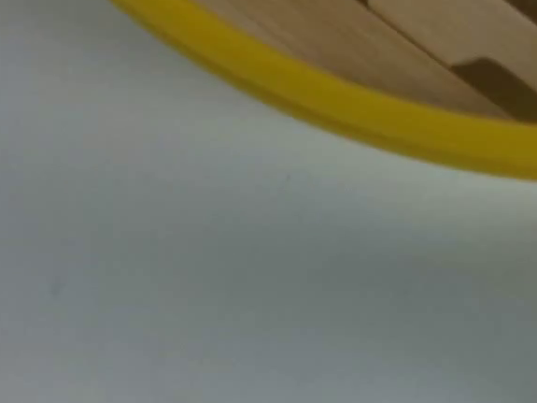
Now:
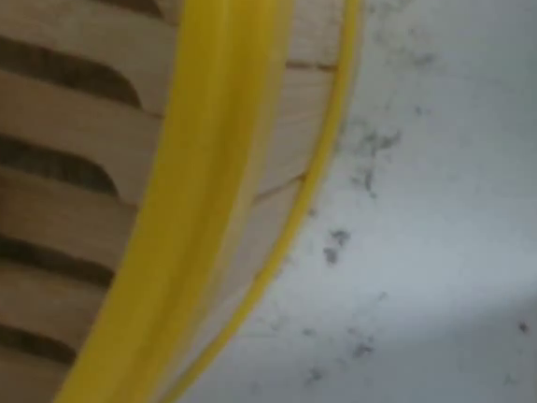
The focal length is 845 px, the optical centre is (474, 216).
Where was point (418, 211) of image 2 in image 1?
out of view
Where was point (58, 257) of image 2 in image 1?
out of view
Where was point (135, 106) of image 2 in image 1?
out of view
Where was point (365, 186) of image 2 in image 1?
out of view
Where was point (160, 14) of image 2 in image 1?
out of view
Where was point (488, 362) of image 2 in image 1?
out of view
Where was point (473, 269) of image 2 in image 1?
out of view
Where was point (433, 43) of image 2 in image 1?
out of view
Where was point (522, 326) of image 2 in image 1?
out of view
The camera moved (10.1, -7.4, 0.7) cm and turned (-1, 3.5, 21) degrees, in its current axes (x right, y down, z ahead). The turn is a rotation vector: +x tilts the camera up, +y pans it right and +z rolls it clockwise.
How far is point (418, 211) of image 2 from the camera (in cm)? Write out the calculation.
Same point in image 1: out of view, so can't triangulate
Estimated depth ≈ 15.4 cm
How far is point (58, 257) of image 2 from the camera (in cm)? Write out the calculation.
Same point in image 1: out of view, so can't triangulate
Estimated depth ≈ 13.0 cm
